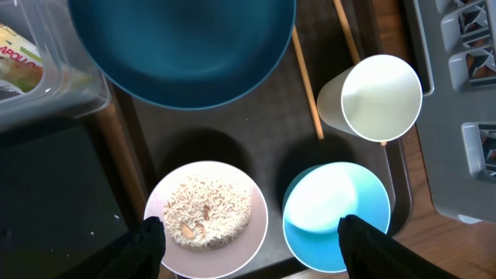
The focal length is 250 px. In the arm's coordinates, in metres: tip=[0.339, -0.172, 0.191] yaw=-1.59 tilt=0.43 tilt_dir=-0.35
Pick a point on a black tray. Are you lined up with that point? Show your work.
Black tray: pixel (253, 134)
Spot straight below the gripper: (225, 166)
Gap right in the image ≈ 0.033 m
Gap up in the image ≈ 0.030 m
Image right, in the arm's axes = (cos(yaw), sin(yaw)) = (cos(-1.59), sin(-1.59)) = (-0.019, -1.000)
Image up, in the arm's axes = (-sin(yaw), cos(yaw)) = (1.000, -0.019)
Move = gap right * image right + gap up * image up = 0.033 * (-0.019, -1.000) + 0.030 * (1.000, -0.019) = (0.029, -0.034) m
New position = tip + move = (0.339, -0.172) + (0.029, -0.034) = (0.368, -0.206) m
Length of the move = sqrt(0.029^2 + (-0.034)^2) = 0.045 m
Lined up (within 0.02 m)? 0.045 >= 0.02, so no
